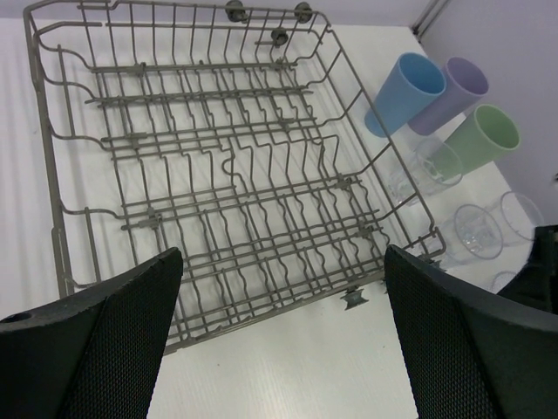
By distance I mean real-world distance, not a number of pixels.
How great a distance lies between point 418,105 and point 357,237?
229mm

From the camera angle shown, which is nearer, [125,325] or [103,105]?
[125,325]

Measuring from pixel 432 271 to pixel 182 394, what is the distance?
0.35 meters

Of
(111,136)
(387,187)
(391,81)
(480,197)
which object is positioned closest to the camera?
(111,136)

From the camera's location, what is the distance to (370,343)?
0.45 metres

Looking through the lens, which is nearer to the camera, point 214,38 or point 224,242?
point 224,242

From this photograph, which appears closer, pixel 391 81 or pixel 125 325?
pixel 125 325

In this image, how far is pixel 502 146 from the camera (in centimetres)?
55.0

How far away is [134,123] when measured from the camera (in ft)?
1.58

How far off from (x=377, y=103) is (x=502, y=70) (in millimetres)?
350

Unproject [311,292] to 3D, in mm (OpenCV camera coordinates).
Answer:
(37, 109, 454)

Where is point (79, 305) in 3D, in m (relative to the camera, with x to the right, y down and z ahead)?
(-0.052, 0.024, 0.086)

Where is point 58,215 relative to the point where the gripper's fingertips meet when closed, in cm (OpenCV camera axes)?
(-21.9, -1.4, 18.3)

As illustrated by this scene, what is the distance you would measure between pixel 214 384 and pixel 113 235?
0.21 metres

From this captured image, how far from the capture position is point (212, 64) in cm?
56.5

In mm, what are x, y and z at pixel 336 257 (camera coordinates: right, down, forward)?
(75, 67, 488)

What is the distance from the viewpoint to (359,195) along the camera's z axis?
0.55 m

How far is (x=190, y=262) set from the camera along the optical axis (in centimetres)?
42.1

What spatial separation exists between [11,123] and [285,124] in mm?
373

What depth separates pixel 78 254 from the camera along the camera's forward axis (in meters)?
0.39

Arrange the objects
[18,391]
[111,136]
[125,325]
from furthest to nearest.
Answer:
[111,136]
[125,325]
[18,391]

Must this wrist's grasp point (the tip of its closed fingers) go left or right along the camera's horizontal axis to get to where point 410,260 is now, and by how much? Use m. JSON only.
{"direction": "right", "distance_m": 0.046}

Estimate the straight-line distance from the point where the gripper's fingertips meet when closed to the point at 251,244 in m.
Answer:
0.31

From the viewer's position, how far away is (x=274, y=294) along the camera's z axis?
1.433 ft

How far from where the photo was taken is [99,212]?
38.5 cm

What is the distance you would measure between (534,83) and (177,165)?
2.286ft

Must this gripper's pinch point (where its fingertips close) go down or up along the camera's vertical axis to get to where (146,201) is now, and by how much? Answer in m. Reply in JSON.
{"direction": "up", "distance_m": 0.031}
